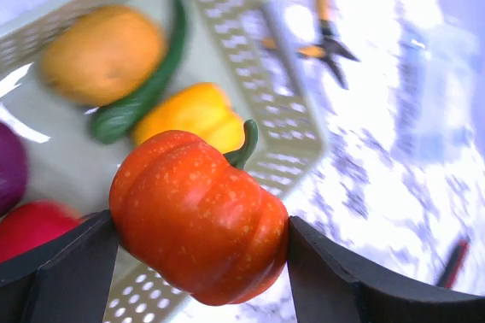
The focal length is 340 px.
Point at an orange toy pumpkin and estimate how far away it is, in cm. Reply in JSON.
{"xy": [195, 203], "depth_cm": 11.4}
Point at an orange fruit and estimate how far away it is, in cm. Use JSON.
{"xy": [101, 54], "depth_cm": 21.2}
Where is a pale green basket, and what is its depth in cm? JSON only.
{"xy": [280, 101], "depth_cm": 31.3}
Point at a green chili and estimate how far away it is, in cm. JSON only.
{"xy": [148, 92], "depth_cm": 26.2}
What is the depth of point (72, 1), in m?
0.184
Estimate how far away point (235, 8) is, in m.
0.279
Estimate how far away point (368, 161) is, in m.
0.481
